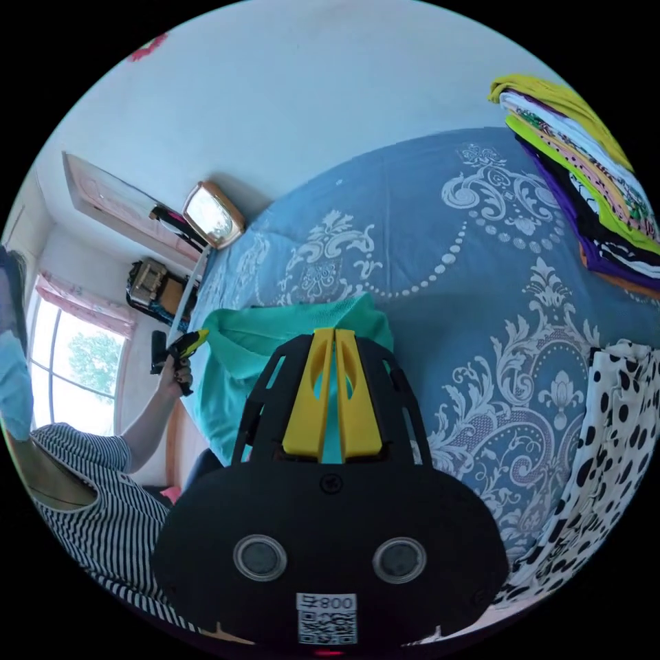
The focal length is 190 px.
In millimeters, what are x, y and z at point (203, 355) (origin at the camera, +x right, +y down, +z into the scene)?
(-686, 105, 888)

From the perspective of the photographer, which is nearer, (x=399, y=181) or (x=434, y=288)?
(x=434, y=288)

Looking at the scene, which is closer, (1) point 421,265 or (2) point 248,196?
(1) point 421,265

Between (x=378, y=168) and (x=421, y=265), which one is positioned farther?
(x=378, y=168)

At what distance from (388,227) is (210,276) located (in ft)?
4.64

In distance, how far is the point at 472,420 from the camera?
0.22 m

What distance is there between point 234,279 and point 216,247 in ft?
2.40

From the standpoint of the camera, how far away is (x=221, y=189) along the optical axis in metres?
0.91

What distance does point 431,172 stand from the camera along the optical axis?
386 mm

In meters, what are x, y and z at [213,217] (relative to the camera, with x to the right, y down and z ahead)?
(-0.867, -0.851, 1.086)

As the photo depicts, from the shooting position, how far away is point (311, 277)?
54.3 centimetres

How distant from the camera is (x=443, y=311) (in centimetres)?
29.8

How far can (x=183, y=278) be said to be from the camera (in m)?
2.63

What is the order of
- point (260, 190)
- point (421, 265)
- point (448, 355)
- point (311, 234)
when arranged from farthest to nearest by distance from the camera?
1. point (260, 190)
2. point (311, 234)
3. point (421, 265)
4. point (448, 355)

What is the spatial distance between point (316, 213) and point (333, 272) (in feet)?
1.09

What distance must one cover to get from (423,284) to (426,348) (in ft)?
0.41

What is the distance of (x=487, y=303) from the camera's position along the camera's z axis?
0.829ft

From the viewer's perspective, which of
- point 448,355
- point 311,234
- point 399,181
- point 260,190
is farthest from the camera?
point 260,190

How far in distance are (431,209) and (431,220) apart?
40mm

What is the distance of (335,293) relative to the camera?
1.540ft

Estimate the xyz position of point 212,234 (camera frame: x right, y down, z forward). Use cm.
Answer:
(-97.2, -81.6, 125.5)

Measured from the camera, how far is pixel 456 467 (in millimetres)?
208

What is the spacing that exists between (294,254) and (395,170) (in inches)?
17.85
